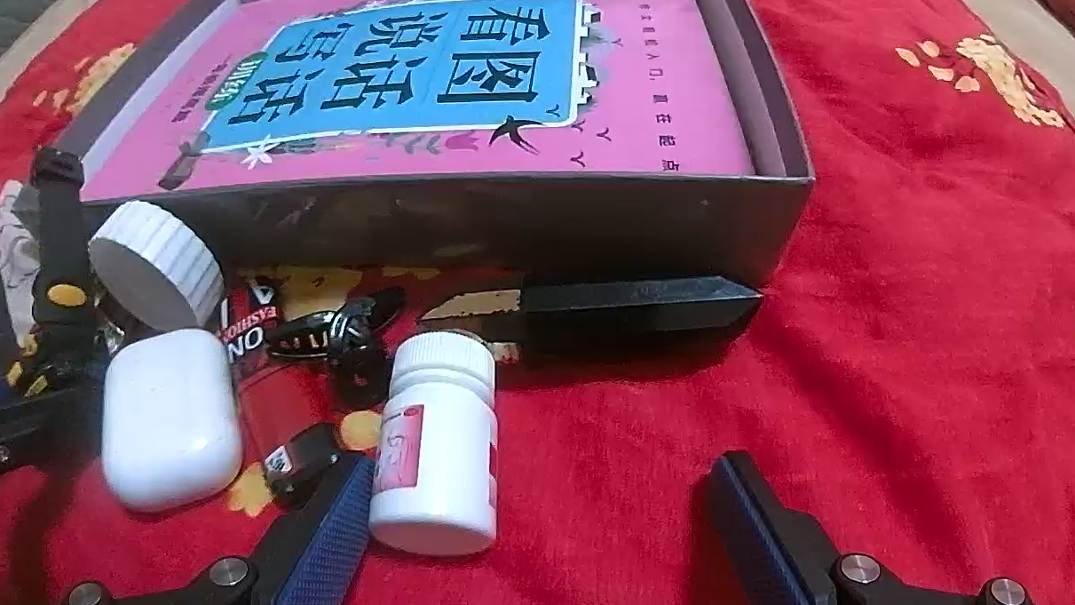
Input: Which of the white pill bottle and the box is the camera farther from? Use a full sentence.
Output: Measured from the camera, the farther of the white pill bottle and the box is the box.
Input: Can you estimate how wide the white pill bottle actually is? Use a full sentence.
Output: Side to side, the width of the white pill bottle is about 2.5cm.
